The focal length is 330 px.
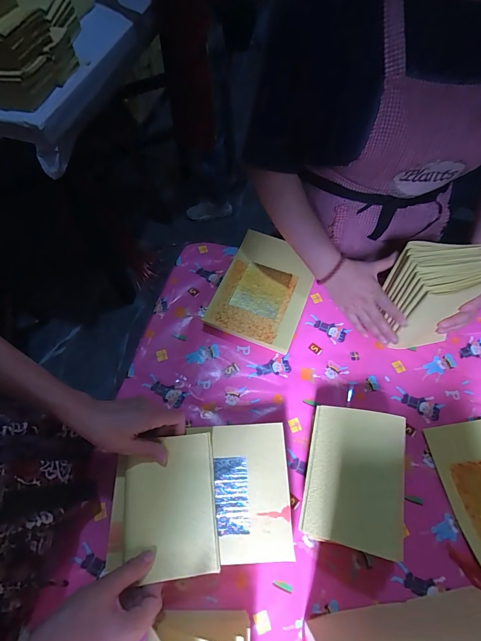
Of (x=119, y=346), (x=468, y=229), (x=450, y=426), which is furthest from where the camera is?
(x=119, y=346)

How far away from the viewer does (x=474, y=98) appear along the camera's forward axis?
42.0 cm

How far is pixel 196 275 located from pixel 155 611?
0.512 m

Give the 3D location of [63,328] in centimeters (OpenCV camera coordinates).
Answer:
(-77.7, 3.7, 145.6)

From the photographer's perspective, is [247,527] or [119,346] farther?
[119,346]

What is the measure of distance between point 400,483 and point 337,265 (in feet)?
1.059

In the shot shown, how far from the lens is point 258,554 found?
0.406 m

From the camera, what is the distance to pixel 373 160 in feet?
1.629

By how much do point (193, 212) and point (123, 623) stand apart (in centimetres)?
166.7

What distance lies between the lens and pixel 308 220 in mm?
549

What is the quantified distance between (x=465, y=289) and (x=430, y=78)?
0.899 feet

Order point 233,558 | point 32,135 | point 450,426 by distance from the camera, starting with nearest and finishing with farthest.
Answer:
point 233,558
point 450,426
point 32,135

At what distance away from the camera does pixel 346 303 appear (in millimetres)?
571

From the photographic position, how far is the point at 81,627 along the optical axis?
0.310 m

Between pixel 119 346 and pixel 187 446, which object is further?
pixel 119 346

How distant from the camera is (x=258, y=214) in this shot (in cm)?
164.7

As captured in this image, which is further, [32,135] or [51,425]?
[32,135]

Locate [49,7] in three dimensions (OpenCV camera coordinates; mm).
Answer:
(-564, -926, 982)

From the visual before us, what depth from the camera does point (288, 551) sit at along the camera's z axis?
0.407m

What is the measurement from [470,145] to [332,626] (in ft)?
2.187

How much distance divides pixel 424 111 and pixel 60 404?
1.907 ft

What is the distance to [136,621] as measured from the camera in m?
0.335

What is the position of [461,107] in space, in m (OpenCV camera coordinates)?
(0.282, -0.272, 0.424)
